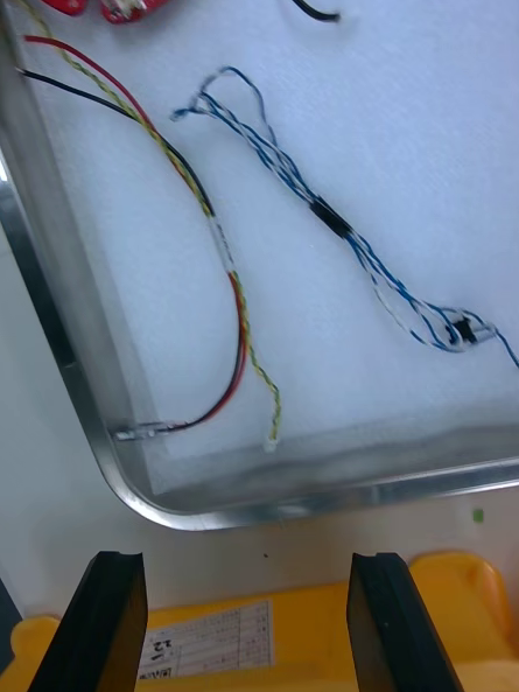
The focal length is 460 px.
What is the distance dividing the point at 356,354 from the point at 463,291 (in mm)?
51

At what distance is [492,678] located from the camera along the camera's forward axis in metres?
0.17

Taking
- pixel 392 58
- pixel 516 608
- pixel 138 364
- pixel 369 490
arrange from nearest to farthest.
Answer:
pixel 392 58 → pixel 369 490 → pixel 138 364 → pixel 516 608

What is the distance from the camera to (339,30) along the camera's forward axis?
0.554 feet

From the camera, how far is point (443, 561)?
233 millimetres

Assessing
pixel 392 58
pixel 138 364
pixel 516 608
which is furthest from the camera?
pixel 516 608

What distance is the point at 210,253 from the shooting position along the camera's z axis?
199 mm

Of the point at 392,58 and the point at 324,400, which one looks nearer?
the point at 392,58

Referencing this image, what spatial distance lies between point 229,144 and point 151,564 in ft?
0.75

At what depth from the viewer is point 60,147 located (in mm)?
193

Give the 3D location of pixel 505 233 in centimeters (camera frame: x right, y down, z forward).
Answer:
(9.7, -4.4, 18.2)

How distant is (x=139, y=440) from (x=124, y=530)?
0.07m

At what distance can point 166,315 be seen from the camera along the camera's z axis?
20.9 centimetres

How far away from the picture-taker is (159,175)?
192mm

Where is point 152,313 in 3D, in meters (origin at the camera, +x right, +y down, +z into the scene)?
(-0.049, -0.015, 0.210)

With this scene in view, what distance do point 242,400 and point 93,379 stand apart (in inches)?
2.65

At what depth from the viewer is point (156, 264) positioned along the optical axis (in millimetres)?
203

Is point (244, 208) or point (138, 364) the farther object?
point (138, 364)

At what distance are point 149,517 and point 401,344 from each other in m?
0.14

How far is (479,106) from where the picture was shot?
6.71 inches

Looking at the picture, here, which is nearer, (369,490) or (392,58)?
(392,58)

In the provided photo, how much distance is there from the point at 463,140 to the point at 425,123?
0.02 m

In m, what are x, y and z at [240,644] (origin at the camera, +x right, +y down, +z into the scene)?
(-0.009, 0.145, 0.222)
